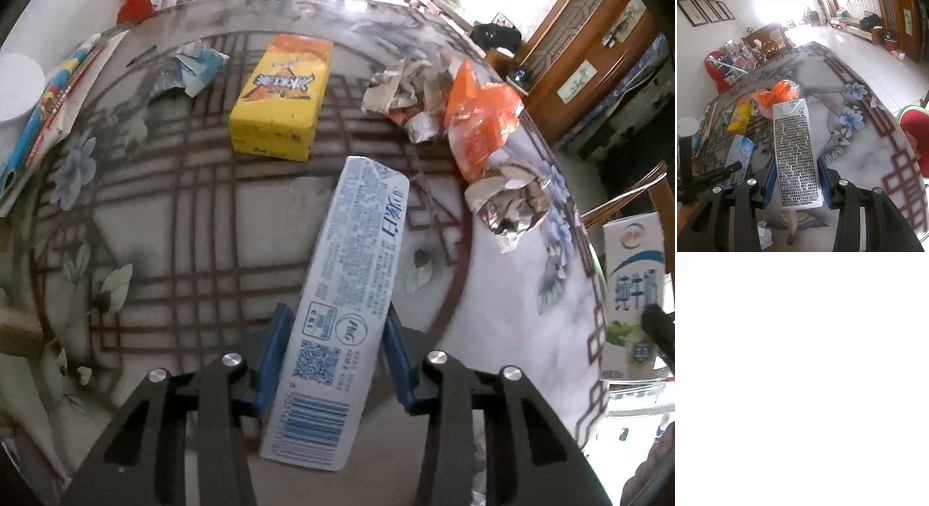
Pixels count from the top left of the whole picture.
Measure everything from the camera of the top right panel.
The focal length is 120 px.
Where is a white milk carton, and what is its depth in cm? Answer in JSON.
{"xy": [795, 151], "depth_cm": 11.0}
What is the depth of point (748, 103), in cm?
37.4
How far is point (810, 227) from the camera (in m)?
0.164
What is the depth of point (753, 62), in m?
1.326
